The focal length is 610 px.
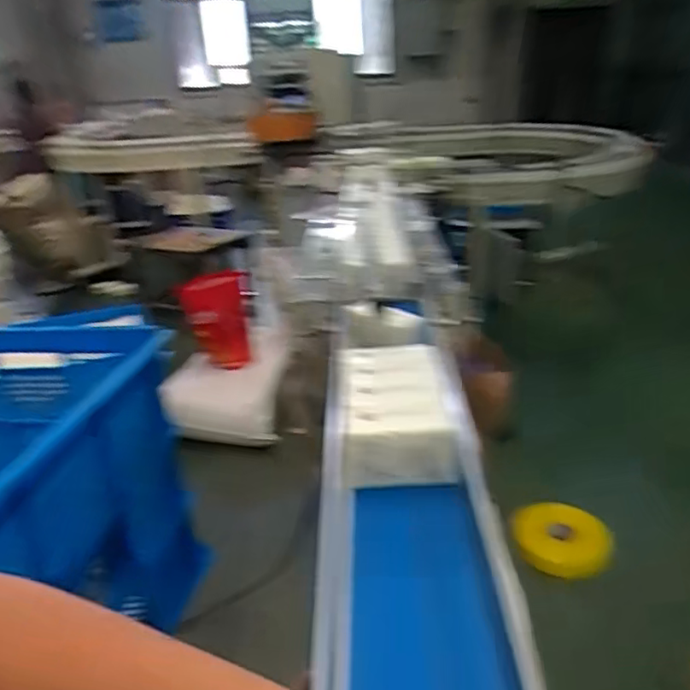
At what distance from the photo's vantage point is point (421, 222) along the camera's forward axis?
2.128 metres

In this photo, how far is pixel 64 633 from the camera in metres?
0.324

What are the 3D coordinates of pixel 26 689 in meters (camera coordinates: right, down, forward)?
(-0.165, 0.178, 0.314)

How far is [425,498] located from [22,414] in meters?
0.836

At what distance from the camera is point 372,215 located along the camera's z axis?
6.996ft

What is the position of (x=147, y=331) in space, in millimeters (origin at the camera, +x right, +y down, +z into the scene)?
(-351, -23, 1075)

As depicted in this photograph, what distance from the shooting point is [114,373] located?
3.709 feet

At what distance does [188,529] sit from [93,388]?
0.360 metres

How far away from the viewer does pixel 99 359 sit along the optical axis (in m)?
1.117

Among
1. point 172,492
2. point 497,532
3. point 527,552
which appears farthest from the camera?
point 527,552

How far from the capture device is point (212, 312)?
2.771 metres

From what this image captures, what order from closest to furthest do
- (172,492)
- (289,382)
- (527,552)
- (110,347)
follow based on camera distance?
(110,347) < (172,492) < (527,552) < (289,382)

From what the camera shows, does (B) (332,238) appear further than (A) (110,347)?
Yes

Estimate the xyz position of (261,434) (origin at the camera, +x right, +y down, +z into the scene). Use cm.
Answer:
(-37.1, 39.8, 270.1)

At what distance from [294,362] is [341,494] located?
2171 millimetres

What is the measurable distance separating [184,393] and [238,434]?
359 millimetres

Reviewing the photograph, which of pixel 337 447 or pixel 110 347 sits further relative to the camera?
pixel 110 347

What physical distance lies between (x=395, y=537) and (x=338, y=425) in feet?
0.526

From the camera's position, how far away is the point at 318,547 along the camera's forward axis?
77.7cm

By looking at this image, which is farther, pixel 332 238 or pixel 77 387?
pixel 332 238

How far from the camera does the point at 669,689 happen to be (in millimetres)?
1526

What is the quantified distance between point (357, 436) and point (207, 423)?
79.65 inches

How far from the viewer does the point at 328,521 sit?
0.787 metres
